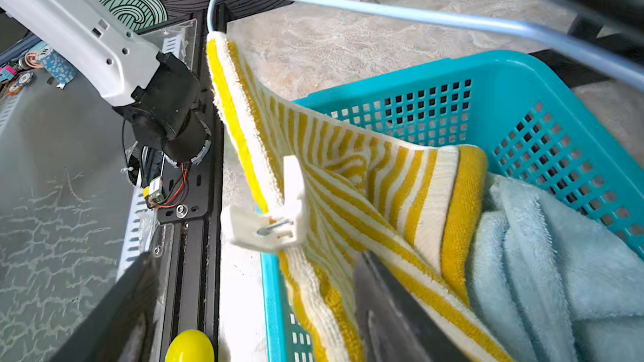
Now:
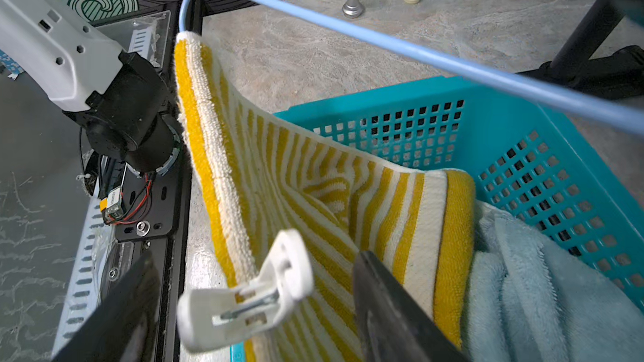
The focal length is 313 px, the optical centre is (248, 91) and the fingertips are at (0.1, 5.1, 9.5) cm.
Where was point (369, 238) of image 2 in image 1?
[384, 205]
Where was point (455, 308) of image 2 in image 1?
[460, 253]
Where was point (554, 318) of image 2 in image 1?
[549, 258]
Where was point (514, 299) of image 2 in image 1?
[515, 246]
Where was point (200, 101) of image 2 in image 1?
[231, 84]
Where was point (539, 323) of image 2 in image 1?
[536, 263]
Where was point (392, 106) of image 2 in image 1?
[403, 87]
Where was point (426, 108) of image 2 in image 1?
[436, 88]
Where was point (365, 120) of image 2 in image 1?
[379, 102]
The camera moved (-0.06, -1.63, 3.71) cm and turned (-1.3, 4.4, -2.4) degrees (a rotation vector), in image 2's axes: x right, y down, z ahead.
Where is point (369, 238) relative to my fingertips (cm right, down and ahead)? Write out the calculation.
Same point in image 1: (384, 205)
Lens distortion: small
Corrected for the turn = (384, 205) rotated by (1.3, -4.4, 2.4) degrees = (351, 199)
Shift in y = 199 − 238 = -39 px
Pixels from centre = 199 − 91 = 108 px
Depth = (focal length × move down − pixels from centre × move ahead) ÷ shift = (313 × (-1.63) − 108 × 3.71) ÷ (-39) = (-510.19 − 400.68) ÷ (-39) = -910.87 ÷ (-39) = 23.4 cm
Right of the camera ≈ 9.0 cm
Down from the camera ≈ 10.3 cm
Offset = (right, down, depth) − fingertips = (9.0, 10.3, 23.4) − (0.1, 5.1, 9.5) = (8.9, 5.2, 13.9) cm
Between the fingers? no
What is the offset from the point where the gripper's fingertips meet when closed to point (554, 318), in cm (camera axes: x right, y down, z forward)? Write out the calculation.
Same point in image 1: (549, 258)
Lens distortion: small
Corrected for the turn = (549, 258) rotated by (1.3, -4.4, 2.4) degrees = (496, 250)
Shift in y = 250 − 318 = -68 px
Pixels from centre = 250 − 91 = 159 px
Depth = (focal length × move down − pixels from centre × move ahead) ÷ shift = (313 × (-1.63) − 159 × 3.71) ÷ (-68) = (-510.19 − 589.89) ÷ (-68) = -1100.08 ÷ (-68) = 16.2 cm
Right of the camera ≈ 15.9 cm
Down from the camera ≈ 11.0 cm
Offset = (right, down, depth) − fingertips = (15.9, 11.0, 16.2) − (0.1, 5.1, 9.5) = (15.8, 5.9, 6.7) cm
Between the fingers? no
